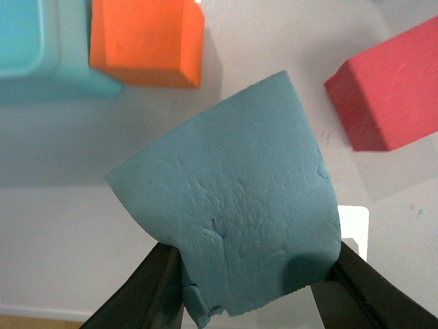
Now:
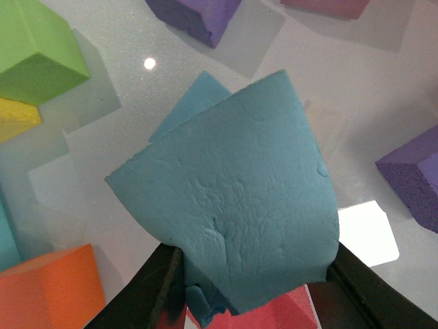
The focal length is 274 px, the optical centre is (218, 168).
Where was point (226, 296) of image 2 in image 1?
moved
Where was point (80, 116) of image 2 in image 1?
out of view
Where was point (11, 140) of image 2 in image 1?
out of view
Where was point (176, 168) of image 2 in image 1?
moved
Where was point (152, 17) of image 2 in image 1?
out of view
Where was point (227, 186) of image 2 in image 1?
moved
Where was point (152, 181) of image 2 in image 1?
moved
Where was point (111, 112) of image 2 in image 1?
out of view
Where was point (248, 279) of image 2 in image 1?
moved
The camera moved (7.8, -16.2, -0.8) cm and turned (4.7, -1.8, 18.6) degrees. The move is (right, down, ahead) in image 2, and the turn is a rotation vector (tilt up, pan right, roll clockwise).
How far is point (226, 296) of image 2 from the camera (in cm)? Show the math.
In image 1: it moved, so can't triangulate
Depth ≈ 8.1 cm
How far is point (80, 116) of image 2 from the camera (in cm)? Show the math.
In image 1: out of view, so can't triangulate
Depth ≈ 25.4 cm
